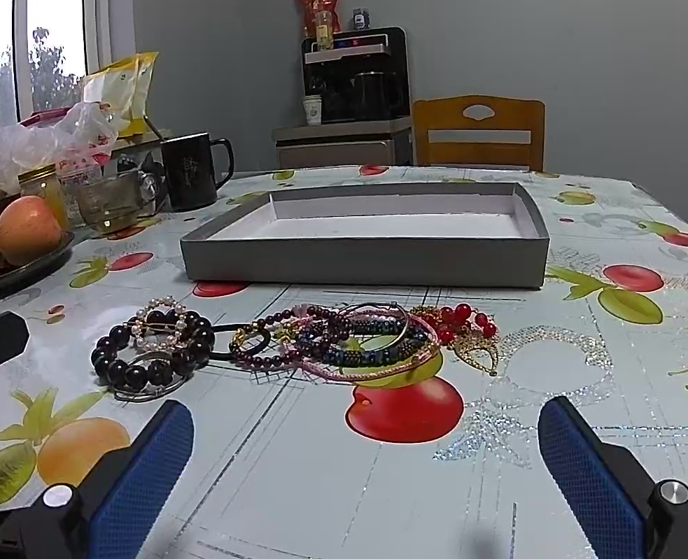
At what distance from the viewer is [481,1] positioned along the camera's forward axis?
125.6 cm

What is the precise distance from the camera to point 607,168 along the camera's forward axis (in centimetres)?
132.9

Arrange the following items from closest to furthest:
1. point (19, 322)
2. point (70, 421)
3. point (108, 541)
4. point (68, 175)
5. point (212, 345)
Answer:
point (108, 541) < point (19, 322) < point (70, 421) < point (212, 345) < point (68, 175)

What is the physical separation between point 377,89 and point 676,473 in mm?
1463

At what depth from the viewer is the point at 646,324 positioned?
8.80 inches

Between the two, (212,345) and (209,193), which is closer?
(212,345)

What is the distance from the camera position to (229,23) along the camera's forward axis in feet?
4.986

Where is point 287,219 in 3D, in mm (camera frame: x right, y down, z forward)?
(-69, -73, 519)

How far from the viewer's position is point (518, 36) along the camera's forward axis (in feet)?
4.155

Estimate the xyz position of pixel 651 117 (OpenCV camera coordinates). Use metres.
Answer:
(1.108, -0.596, 1.189)

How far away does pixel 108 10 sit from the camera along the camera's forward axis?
1.087 m

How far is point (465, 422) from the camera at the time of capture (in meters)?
0.175

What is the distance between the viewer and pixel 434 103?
126.5 cm

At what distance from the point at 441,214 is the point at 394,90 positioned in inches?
44.39

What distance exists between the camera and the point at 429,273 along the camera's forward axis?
300 millimetres

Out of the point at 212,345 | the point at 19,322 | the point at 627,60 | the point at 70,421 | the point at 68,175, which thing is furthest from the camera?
the point at 627,60

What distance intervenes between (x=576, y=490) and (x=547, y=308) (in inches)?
7.69

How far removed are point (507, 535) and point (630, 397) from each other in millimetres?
102

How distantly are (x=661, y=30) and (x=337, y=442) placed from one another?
172.9 centimetres

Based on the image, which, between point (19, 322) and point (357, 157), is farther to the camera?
point (357, 157)

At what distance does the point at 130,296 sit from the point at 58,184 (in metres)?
0.410

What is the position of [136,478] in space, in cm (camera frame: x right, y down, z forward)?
(-4.7, 4.4, 8.1)

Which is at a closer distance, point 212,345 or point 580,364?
point 580,364
